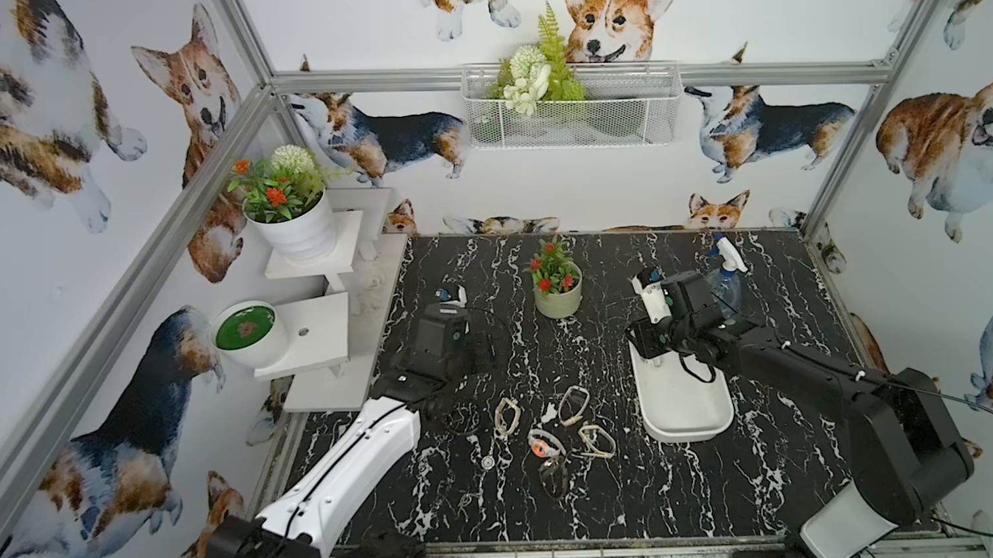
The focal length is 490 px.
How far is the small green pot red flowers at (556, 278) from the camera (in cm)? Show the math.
Edge pixels: (532, 278), (581, 278)
Physical span ≈ 10.3 cm
Span in pixels = 581 − 532 = 49 px
Distance = focal length × physical span ÷ span in pixels = 490 × 10.3 ÷ 49 = 103.0 cm
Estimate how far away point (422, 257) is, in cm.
120.5
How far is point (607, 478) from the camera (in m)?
0.862
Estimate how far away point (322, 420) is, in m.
0.935
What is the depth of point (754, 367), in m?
0.620
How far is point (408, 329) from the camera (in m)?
1.070
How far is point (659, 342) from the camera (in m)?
0.816
